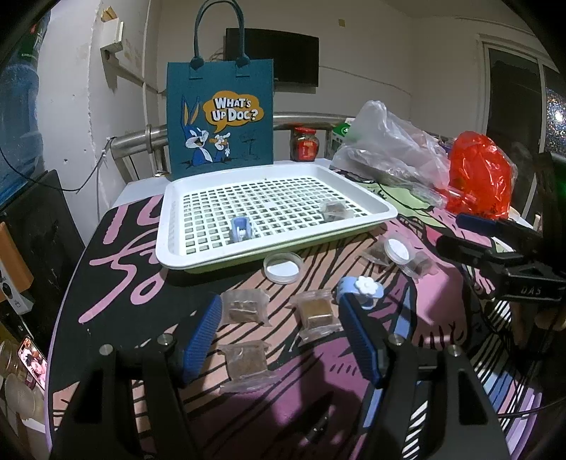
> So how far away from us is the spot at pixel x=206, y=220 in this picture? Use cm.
Roughly 29.2 cm from the viewpoint.
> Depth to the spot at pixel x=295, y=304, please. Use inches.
Its depth is about 7.1 in.
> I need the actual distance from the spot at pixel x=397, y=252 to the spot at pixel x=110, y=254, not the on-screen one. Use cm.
Best guess: 37.1 cm.
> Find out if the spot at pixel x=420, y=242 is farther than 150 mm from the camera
yes
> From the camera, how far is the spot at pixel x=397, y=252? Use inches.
I'd estimate 8.7 in.
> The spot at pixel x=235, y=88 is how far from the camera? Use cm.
Somewhere near 41.9 cm.
